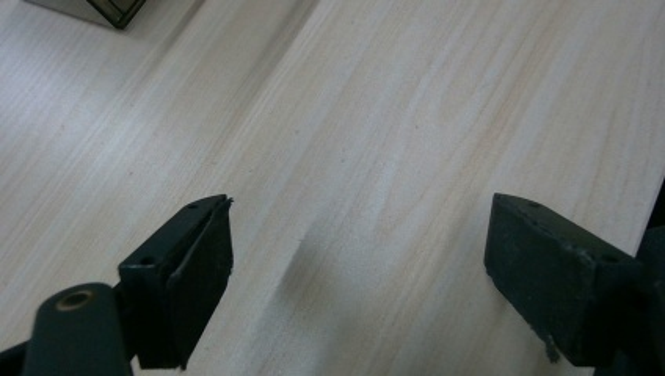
From this vantage point, how far off is the surface at column 29, row 46 (metres)? A rough figure will do. Answer: 0.22
the depth at the surface at column 454, row 22 (metres)? A rough figure will do. Answer: 0.14
What's the camera depth reading for the surface at column 36, row 298 (metres)? A rough figure will do. Answer: 0.15
What's the distance from my viewpoint to the surface at column 240, row 144 (metres)? A rough figure will do. Answer: 0.15
